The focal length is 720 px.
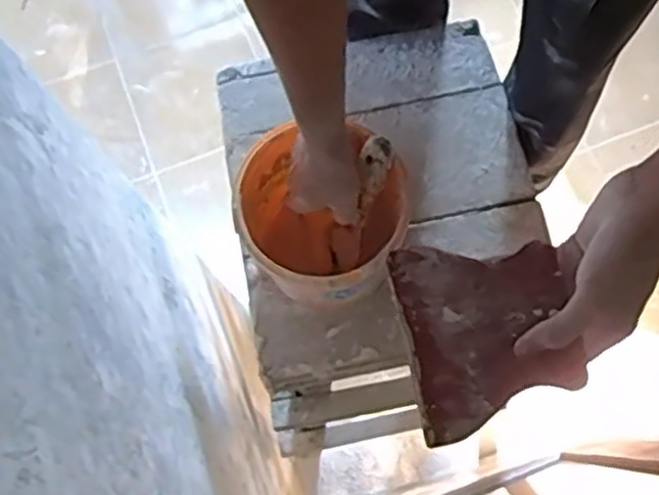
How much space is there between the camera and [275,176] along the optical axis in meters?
0.760

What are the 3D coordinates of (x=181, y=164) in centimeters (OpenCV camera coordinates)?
(-42.0, -23.7, 205.2)

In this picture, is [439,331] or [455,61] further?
[455,61]

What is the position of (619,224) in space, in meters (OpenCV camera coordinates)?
(0.163, -0.013, 0.396)

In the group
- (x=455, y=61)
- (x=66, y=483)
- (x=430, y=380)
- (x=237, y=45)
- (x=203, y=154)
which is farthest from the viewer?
(x=237, y=45)

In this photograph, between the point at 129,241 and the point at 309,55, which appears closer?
the point at 309,55

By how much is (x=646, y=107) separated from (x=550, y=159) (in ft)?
4.672

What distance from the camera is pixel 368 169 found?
0.680 metres

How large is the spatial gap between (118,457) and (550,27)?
0.538 meters

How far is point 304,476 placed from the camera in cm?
174.4

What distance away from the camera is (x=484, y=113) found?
2.843 feet

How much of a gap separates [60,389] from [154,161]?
1.554 m

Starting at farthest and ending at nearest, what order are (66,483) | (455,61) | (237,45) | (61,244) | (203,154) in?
1. (237,45)
2. (203,154)
3. (455,61)
4. (61,244)
5. (66,483)

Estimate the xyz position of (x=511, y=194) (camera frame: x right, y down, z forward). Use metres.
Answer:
(0.215, -0.062, 0.840)

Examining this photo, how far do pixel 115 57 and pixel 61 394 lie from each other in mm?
1835

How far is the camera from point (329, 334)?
2.601ft

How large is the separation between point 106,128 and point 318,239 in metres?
1.495

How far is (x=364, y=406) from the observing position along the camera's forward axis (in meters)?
1.105

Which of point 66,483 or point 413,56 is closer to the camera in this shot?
point 66,483

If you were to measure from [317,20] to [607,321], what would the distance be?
0.897 feet

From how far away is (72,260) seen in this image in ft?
2.138

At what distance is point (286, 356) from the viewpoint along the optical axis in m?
0.784

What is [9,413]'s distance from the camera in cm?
43.6
